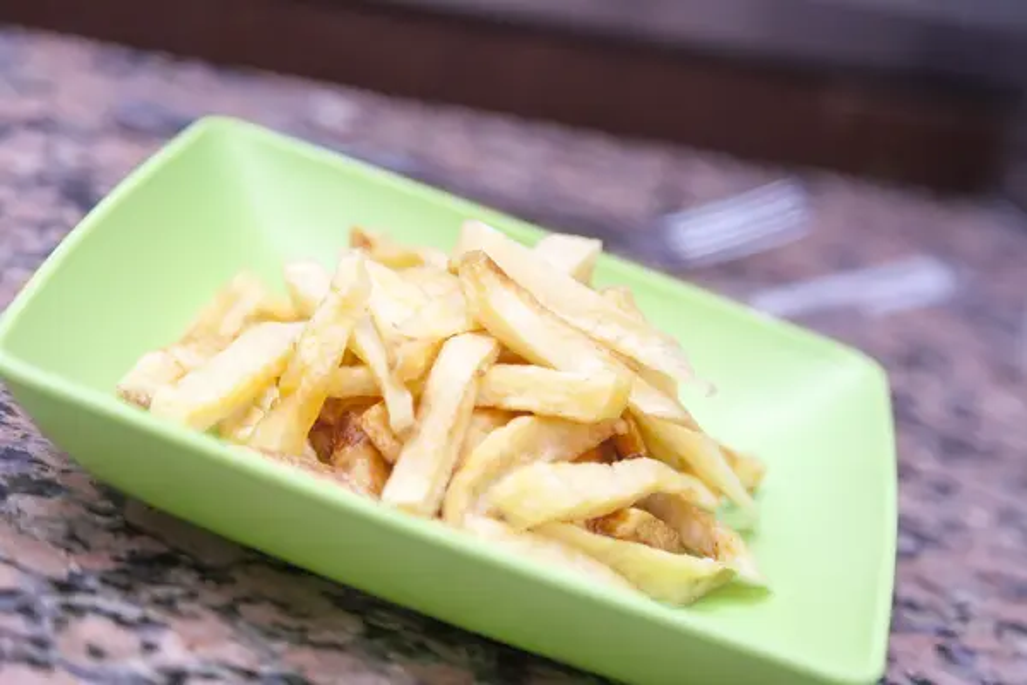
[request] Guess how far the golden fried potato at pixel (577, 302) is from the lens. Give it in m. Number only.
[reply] 0.516
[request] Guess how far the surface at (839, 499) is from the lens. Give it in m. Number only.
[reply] 0.553
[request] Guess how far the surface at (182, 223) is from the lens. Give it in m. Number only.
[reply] 0.573
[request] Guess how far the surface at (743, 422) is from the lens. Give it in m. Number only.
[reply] 0.601
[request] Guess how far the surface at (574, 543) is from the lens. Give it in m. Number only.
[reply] 0.473
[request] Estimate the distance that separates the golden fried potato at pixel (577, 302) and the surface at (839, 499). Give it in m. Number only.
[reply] 0.101
